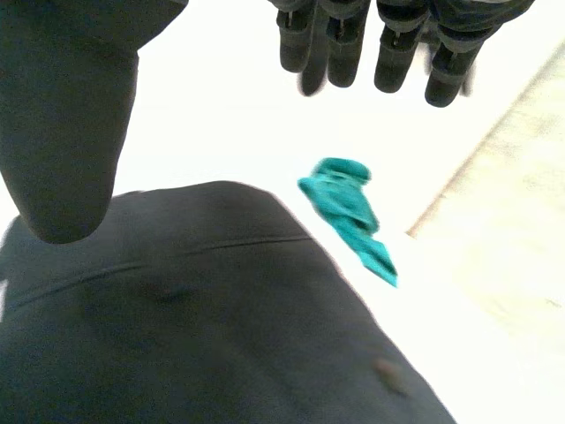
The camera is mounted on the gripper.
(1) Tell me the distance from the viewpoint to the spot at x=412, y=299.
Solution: 54.9 centimeters.
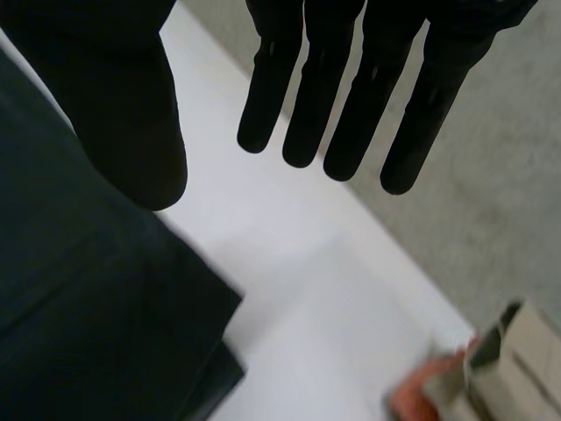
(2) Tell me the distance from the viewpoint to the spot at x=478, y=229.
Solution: 54.8 centimeters.
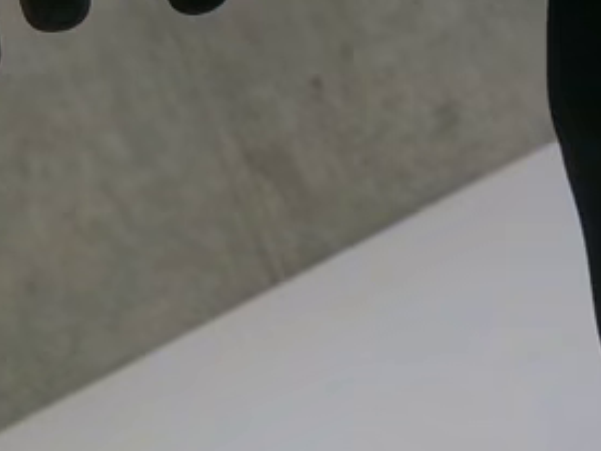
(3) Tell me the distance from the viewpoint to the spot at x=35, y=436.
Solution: 65.6 centimeters.
